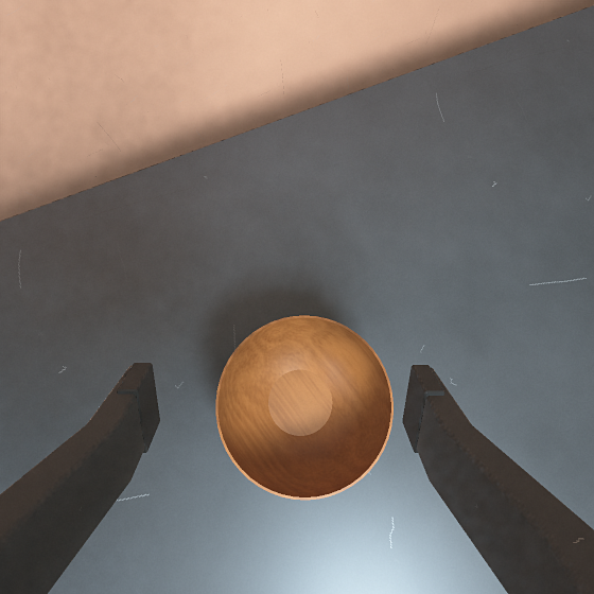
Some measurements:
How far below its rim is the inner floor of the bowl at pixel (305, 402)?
roughly 3.6 centimeters
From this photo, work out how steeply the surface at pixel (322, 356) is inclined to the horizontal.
roughly 40 deg
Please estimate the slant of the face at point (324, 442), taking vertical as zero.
roughly 55 deg
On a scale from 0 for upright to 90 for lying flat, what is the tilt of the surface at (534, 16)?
roughly 0 deg
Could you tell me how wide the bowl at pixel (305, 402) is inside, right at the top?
roughly 8.3 centimeters
